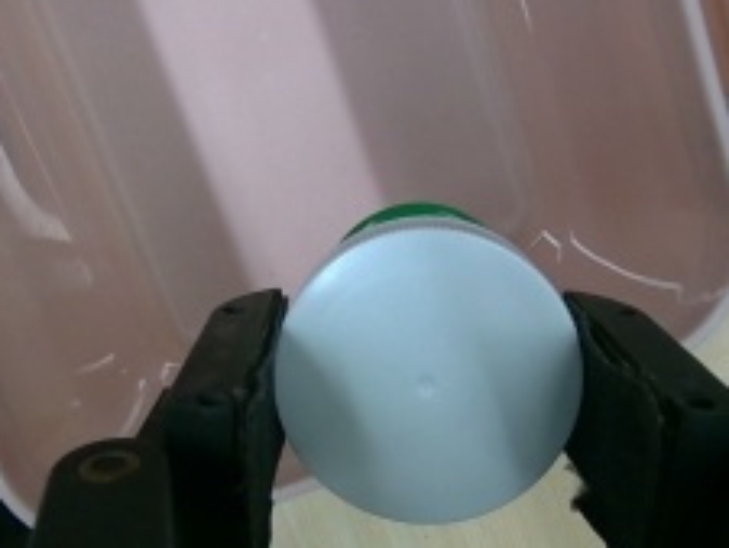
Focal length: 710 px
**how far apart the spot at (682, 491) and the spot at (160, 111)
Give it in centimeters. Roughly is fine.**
22 centimeters

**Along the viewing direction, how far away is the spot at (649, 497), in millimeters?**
72 millimeters

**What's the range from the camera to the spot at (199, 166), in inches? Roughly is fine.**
10 inches

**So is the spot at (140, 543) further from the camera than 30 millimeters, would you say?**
Yep

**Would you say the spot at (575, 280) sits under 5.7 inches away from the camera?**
Nope

